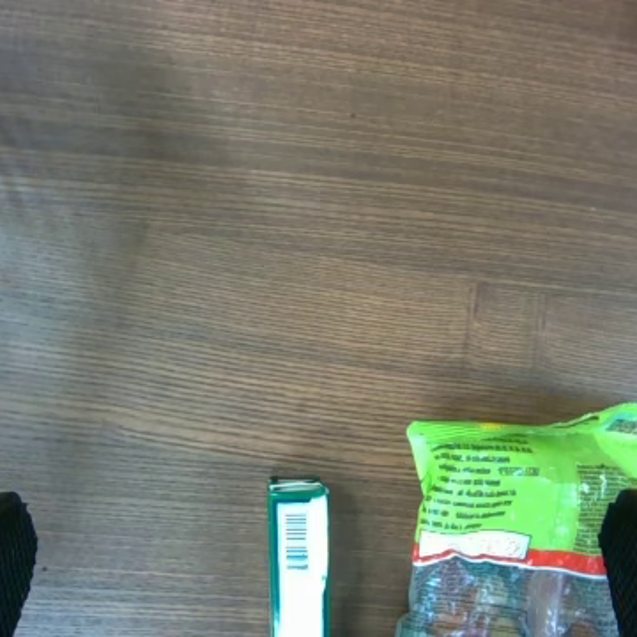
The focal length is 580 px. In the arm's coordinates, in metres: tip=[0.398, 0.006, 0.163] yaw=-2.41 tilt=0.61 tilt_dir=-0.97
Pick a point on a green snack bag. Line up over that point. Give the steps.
Green snack bag: at (522, 483)
Spot straight below the gripper: (283, 445)
Gap right in the image ≈ 0.099 m
Gap up in the image ≈ -0.012 m
Image right, in the arm's axes = (cos(yaw), sin(yaw)) = (cos(-2.41), sin(-2.41)) = (-0.744, -0.668)
Image up, in the arm's axes = (-sin(yaw), cos(yaw)) = (0.668, -0.744)
Move = gap right × image right + gap up × image up = 0.099 × (-0.744, -0.668) + (-0.012) × (0.668, -0.744) = (-0.082, -0.057) m
Target = tip + move = (0.398, 0.006) + (-0.082, -0.057) = (0.316, -0.051) m
Length of the move = √((-0.082)² + (-0.057)²) = 0.100 m
Lined up to begin with (within 0.02 m)? 0.100 ≥ 0.02, so no
